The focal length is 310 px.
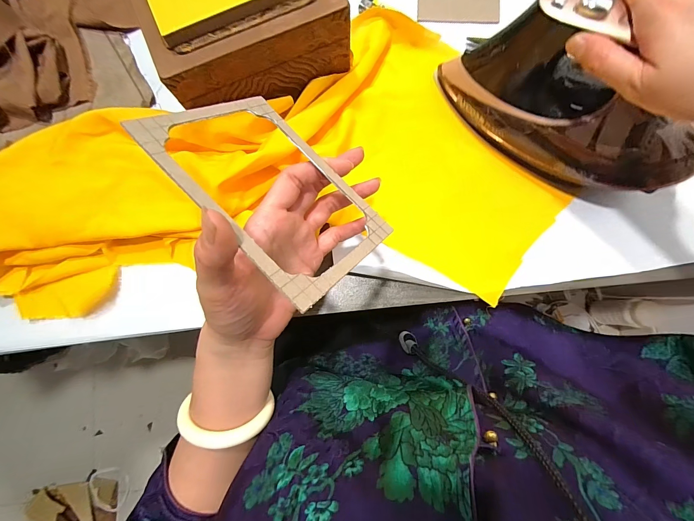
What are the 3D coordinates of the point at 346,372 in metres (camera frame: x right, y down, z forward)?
(0.000, 0.133, 0.370)

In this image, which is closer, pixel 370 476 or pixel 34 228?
pixel 370 476

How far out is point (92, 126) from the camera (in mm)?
333

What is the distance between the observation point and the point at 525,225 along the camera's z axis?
34.0 centimetres

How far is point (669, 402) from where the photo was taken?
227mm

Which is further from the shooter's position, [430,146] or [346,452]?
[430,146]

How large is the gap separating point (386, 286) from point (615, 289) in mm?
966

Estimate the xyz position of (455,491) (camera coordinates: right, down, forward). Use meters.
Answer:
(0.064, 0.136, 0.183)

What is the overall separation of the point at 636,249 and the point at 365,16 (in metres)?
0.398

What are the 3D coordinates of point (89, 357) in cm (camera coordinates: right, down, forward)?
(-57.5, 21.6, 69.2)

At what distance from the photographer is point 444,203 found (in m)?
0.353

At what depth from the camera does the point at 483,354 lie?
33.1 cm

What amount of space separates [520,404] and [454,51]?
37.6 centimetres

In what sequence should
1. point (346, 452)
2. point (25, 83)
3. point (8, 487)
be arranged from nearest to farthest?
point (346, 452), point (25, 83), point (8, 487)

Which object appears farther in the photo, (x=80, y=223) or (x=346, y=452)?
(x=80, y=223)

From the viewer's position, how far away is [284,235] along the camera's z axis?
9.03 inches

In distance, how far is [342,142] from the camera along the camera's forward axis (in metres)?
0.351

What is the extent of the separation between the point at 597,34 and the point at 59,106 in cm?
53.9

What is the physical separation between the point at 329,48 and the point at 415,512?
38.5 centimetres

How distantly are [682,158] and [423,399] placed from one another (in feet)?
1.082

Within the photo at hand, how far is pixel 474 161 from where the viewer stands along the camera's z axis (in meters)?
0.348

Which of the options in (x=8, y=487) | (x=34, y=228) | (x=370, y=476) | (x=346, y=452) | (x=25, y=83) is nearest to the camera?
(x=370, y=476)

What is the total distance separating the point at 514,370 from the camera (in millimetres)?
294
